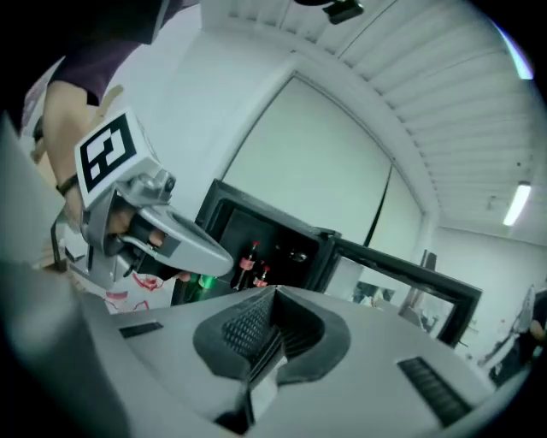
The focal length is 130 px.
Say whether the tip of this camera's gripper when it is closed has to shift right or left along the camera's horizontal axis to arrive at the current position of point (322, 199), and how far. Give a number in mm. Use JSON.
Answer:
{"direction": "right", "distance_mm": 448}

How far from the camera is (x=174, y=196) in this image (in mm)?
718

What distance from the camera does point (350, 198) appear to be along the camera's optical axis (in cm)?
126.4

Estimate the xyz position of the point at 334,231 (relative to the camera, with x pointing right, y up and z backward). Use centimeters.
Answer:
(16.7, -3.0, -34.7)

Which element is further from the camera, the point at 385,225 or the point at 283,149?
the point at 385,225

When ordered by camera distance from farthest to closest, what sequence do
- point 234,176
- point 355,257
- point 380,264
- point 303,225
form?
1. point 234,176
2. point 303,225
3. point 355,257
4. point 380,264

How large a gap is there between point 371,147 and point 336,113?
2.056ft

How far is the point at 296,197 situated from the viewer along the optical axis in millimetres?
1083

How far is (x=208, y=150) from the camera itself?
717 mm

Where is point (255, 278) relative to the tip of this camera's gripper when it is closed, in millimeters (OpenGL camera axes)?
(-79, -189, -408)

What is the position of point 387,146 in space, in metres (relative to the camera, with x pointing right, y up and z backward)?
(1.528, 1.014, -1.287)

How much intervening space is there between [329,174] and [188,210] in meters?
1.211

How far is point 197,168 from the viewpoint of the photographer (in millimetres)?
719

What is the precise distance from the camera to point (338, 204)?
48.15 inches

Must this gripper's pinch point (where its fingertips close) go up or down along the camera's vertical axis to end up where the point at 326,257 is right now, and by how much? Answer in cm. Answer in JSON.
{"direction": "down", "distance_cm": 4.5}

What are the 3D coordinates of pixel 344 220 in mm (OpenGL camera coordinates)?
(735, 7, -1278)

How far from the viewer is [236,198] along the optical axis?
0.974 ft

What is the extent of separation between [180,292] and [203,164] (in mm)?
727

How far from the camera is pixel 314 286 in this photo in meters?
0.334

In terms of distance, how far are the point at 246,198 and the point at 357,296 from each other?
2365 millimetres

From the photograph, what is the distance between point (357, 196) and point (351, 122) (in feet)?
2.881

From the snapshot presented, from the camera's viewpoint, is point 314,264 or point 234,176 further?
point 234,176

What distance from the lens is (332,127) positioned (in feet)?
3.613

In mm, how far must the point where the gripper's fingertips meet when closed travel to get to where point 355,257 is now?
262

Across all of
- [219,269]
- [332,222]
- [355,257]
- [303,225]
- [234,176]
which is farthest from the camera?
[332,222]

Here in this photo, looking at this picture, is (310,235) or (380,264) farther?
(310,235)

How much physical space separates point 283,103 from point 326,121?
466mm
